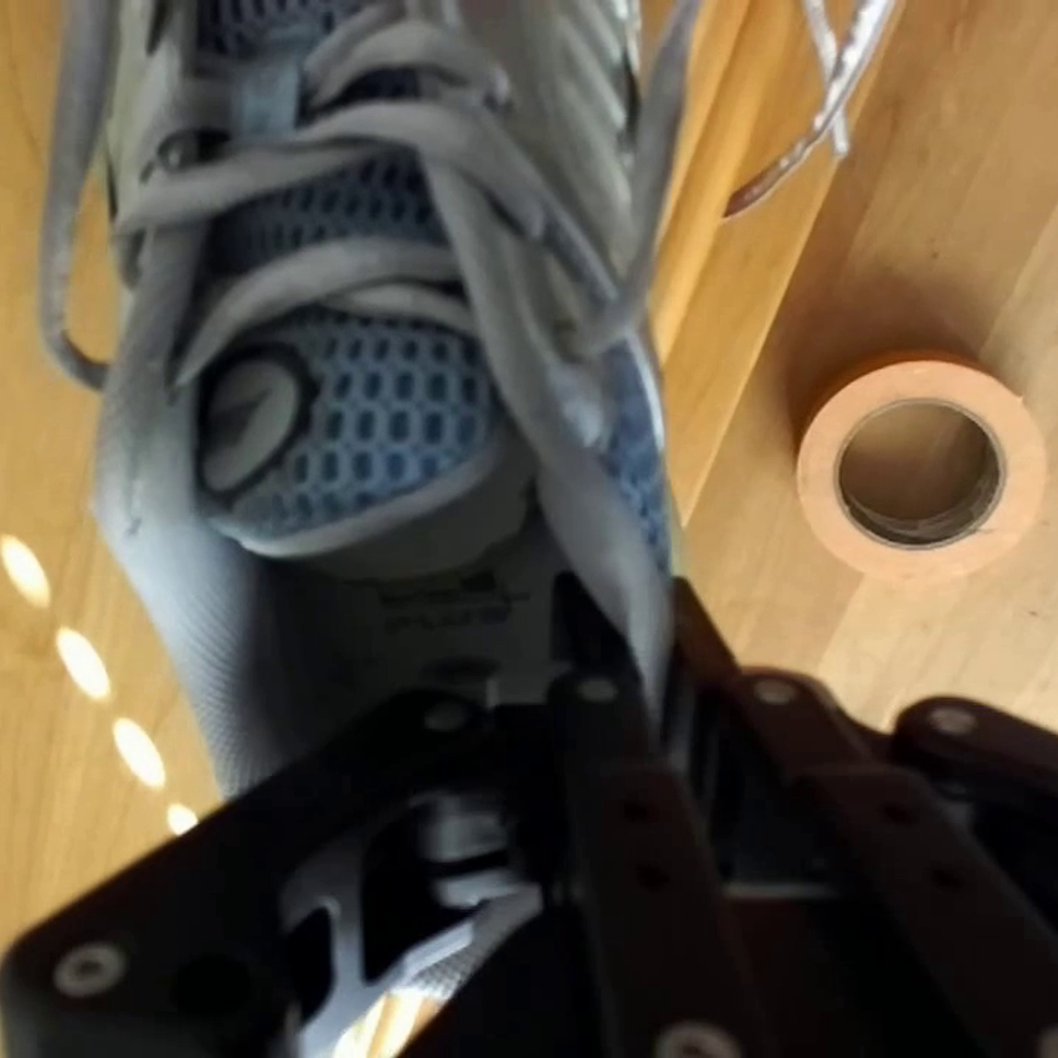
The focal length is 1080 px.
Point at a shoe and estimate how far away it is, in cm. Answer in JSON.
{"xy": [384, 435], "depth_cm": 13.7}
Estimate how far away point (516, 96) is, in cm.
14.1
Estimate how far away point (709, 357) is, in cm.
26.1
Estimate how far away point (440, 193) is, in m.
0.14
